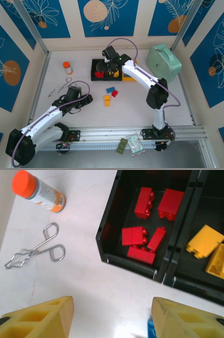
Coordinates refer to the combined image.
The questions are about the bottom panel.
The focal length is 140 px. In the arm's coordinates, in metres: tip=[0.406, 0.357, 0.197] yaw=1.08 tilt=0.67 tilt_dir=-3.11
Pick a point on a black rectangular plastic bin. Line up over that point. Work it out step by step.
Black rectangular plastic bin: pixel (110, 222)
Going straight down, the gripper lands at: (148, 280)
Error right in the picture ≈ -0.055 m
Error up in the picture ≈ 0.103 m
Picture right, in the arm's axes = (cos(yaw), sin(yaw)) = (cos(1.08), sin(1.08)) = (0.471, 0.882)
Picture up, in the arm's axes = (-sin(yaw), cos(yaw)) = (-0.882, 0.471)
Move = error right × picture right + error up × picture up = -0.055 × (0.471, 0.882) + 0.103 × (-0.882, 0.471) = (-0.117, 0.000) m
New position = tip + move = (0.406, 0.357) + (-0.117, 0.000) = (0.289, 0.357) m
Distance to move = √((-0.117)² + 0.000²) = 0.117 m
Lined up already (within 0.02 m)? 0.117 ≥ 0.02, so no
